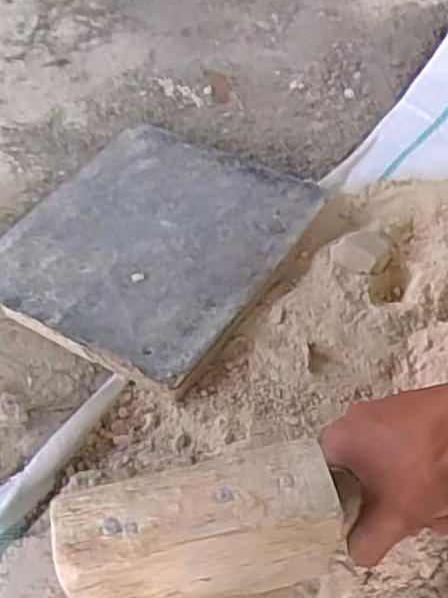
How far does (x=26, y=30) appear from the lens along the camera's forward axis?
80.1 centimetres

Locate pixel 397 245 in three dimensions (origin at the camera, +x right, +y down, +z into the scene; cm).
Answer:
(15.3, -4.7, 60.6)

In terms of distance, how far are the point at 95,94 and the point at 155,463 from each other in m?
0.431

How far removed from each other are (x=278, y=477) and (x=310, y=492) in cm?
1.8

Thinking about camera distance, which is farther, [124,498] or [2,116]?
[2,116]

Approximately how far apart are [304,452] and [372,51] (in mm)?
571

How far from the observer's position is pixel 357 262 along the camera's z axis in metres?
0.577

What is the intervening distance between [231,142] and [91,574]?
1.646ft

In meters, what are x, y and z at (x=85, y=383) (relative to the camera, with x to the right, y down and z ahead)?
(-0.113, 0.070, 0.579)

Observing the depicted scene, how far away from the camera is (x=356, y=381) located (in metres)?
0.519

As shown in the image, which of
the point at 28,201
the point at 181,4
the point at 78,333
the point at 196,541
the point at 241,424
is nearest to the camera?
the point at 196,541

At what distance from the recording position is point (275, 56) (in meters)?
0.793

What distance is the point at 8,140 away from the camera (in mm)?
725

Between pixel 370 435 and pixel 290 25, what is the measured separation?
23.20 inches

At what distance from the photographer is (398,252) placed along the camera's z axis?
0.604m

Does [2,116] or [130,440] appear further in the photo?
[2,116]

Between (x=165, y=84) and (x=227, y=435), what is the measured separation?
432mm

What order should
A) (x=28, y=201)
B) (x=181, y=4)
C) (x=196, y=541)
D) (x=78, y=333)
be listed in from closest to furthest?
(x=196, y=541) → (x=78, y=333) → (x=28, y=201) → (x=181, y=4)

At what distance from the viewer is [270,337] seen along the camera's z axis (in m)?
0.549

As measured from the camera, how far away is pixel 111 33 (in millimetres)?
805

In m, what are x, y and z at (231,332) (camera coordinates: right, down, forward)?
(0.006, 0.026, 0.549)

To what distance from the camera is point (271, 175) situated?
0.649m
